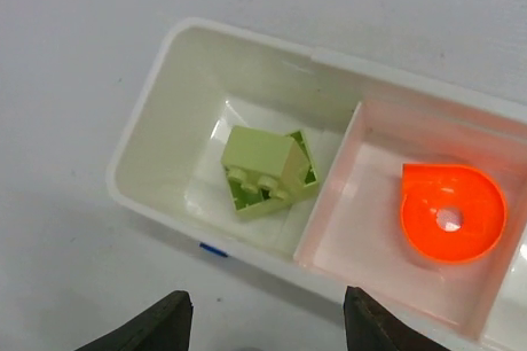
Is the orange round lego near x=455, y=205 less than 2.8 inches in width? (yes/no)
yes
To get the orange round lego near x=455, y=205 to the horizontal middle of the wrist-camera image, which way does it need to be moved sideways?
left
